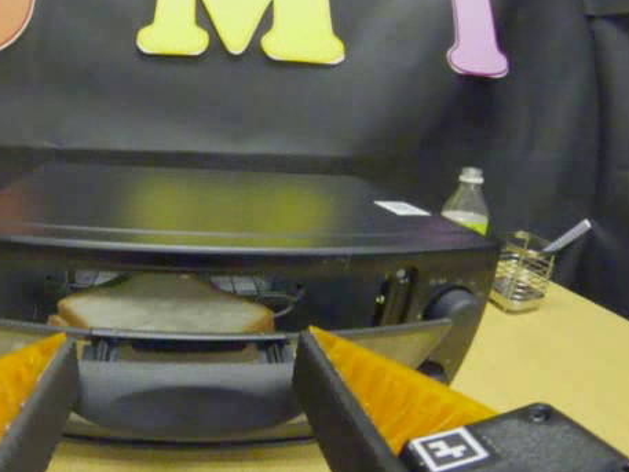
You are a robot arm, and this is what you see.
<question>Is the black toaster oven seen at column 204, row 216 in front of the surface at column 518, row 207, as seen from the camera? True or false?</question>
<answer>True</answer>
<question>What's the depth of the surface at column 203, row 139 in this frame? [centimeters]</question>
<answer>The camera is 62.4 cm from the surface at column 203, row 139.</answer>
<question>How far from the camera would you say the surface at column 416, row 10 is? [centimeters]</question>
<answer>That's 71.7 cm.</answer>
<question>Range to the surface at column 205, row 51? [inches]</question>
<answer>Close to 23.9 in.</answer>
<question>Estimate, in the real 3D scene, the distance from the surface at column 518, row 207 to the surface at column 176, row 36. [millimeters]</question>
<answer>About 755 mm apart.</answer>
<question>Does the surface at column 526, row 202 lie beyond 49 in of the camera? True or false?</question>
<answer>False</answer>
